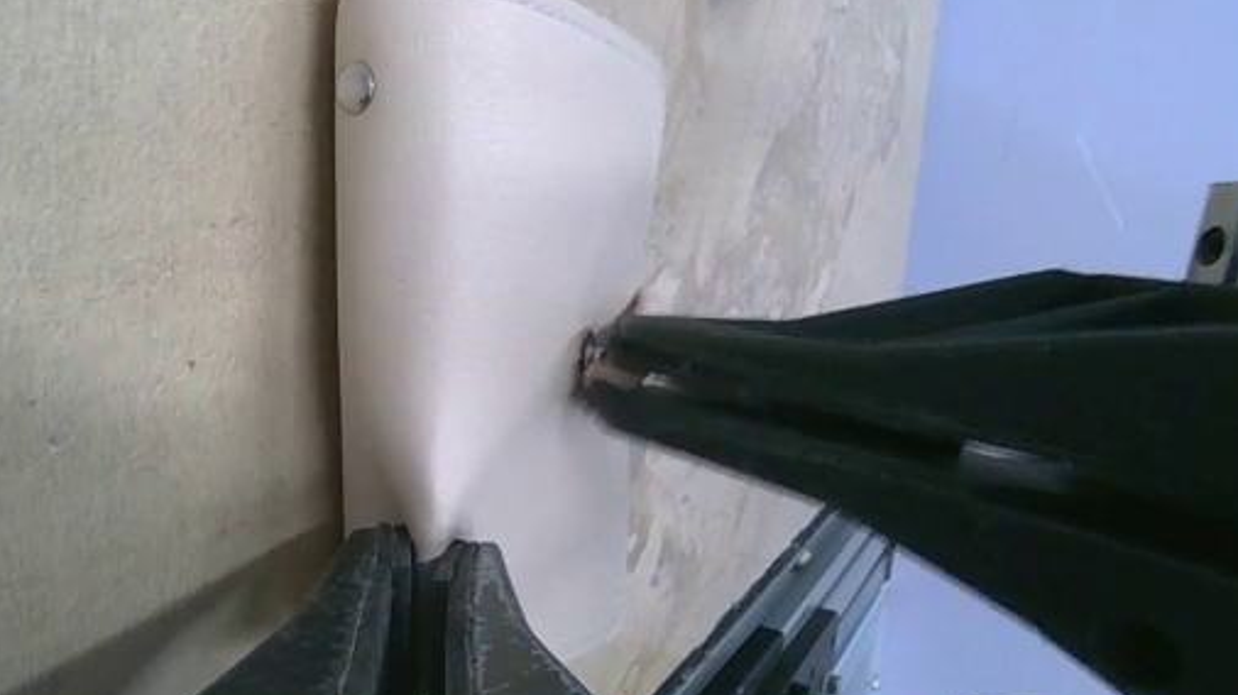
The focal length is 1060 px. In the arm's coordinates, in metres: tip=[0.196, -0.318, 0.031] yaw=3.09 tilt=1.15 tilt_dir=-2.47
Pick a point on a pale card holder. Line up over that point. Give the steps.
Pale card holder: pixel (497, 282)
Spot straight below the gripper: (431, 556)
Offset right in the image ≈ 0.016 m
Offset up in the image ≈ 0.037 m
Image right, in the arm's axes = (cos(yaw), sin(yaw)) = (cos(3.09), sin(3.09)) = (-0.999, 0.052)
Image up, in the arm's axes = (-sin(yaw), cos(yaw)) = (-0.052, -0.999)
Move = offset right * image right + offset up * image up = 0.016 * (-0.999, 0.052) + 0.037 * (-0.052, -0.999) = (-0.018, -0.036) m
Goal = tip + move = (0.196, -0.318) + (-0.018, -0.036) = (0.178, -0.354) m
Distance to move = sqrt((-0.018)^2 + (-0.036)^2) = 0.040 m
Already lined up (within 0.02 m)? 0.040 >= 0.02, so no
